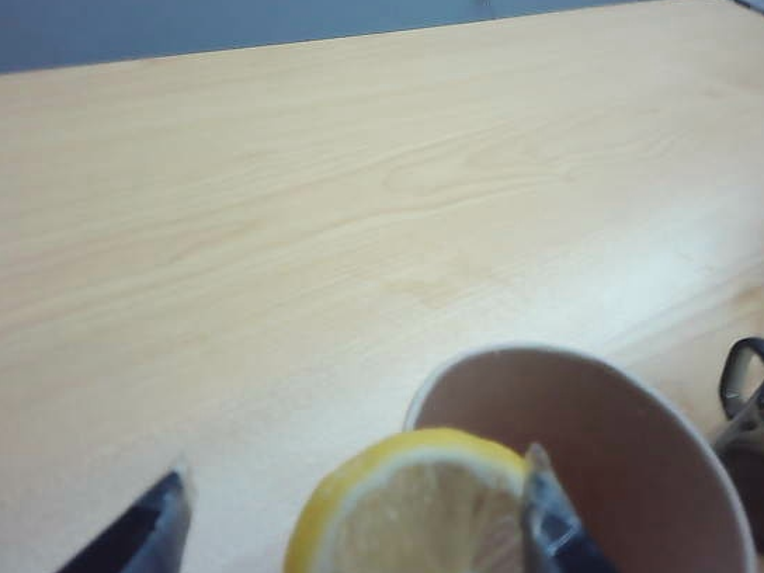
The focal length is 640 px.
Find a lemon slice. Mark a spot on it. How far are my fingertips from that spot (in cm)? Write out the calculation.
Where the fingertips would meet: pixel (351, 498), depth ~ 9.5 cm
Lemon slice: pixel (424, 504), depth ~ 11.0 cm
Forward = object depth - fingertip depth = 11.0 - 9.5 = 1.5 cm
Right of the fingertips ~ 1.1 cm
Down from the fingertips ~ 0.7 cm
Total distance = sqrt(forward**2 + right**2 + down**2) = sqrt(1.5**2 + 1.1**2 + 0.7**2) = 2.0 cm
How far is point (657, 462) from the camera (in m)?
0.15
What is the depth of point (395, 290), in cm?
30.6
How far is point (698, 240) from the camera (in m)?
0.39
